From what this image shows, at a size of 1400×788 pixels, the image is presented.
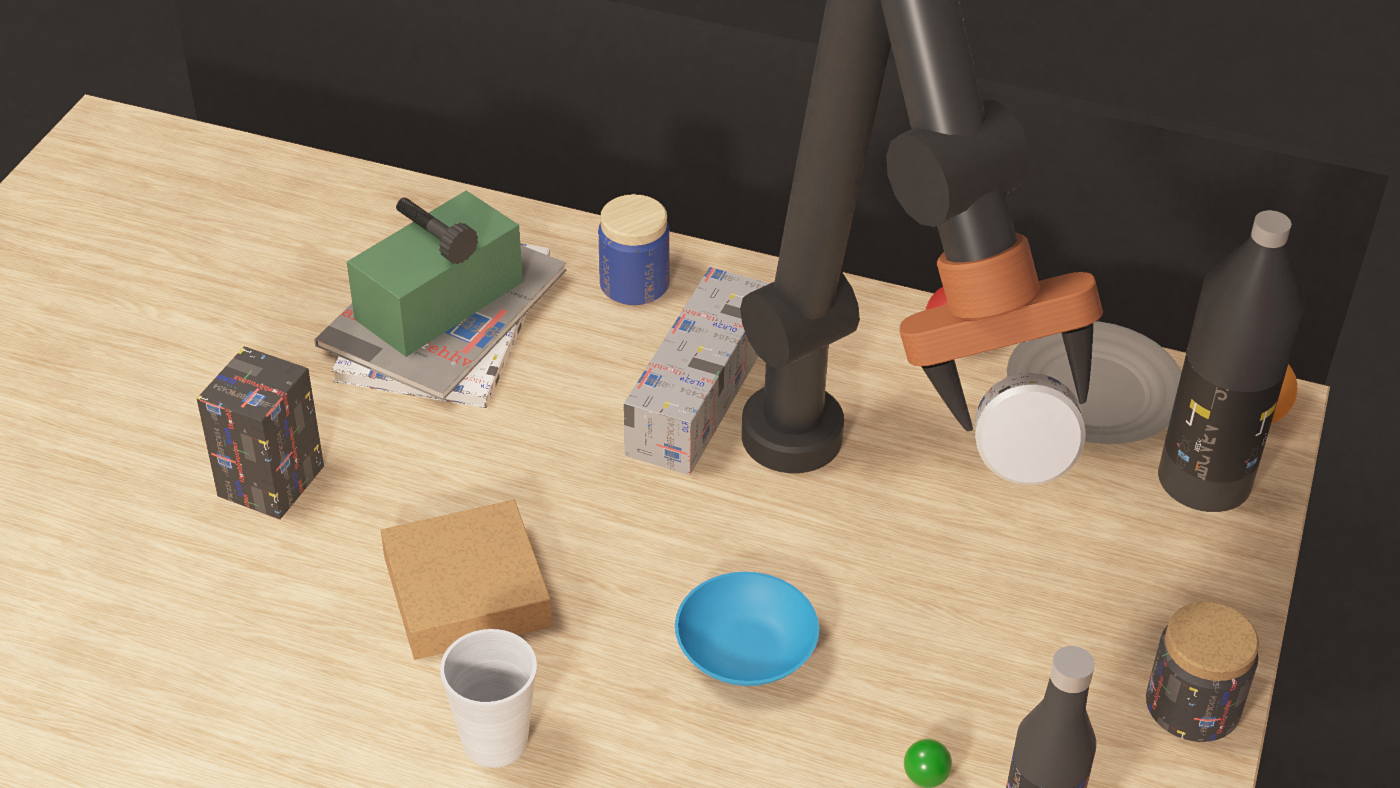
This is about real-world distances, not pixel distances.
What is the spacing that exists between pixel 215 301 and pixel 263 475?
31.8cm

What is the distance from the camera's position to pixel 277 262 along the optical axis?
216.2cm

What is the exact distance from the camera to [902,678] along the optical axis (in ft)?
5.846

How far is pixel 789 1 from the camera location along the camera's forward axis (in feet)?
13.127

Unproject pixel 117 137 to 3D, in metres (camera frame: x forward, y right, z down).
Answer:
(2.311, -0.648, -0.285)

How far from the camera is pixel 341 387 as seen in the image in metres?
2.030

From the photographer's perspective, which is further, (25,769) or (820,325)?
(820,325)

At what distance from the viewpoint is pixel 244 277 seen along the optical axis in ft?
7.036

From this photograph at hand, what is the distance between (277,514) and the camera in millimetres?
1898

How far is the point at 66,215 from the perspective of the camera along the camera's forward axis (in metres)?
2.213

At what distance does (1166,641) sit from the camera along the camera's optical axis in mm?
1702

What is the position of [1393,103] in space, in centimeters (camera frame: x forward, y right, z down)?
(379.1, 126.5, -53.0)

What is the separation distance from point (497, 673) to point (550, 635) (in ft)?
0.347

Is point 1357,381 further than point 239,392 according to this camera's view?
Yes

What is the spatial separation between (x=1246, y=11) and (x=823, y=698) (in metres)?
2.622

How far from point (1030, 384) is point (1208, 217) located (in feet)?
2.326

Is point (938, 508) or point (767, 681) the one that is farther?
point (938, 508)

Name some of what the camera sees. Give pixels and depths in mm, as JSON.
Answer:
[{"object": "box", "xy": [261, 432], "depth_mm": 1825}, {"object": "jar", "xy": [634, 250], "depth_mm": 2066}]
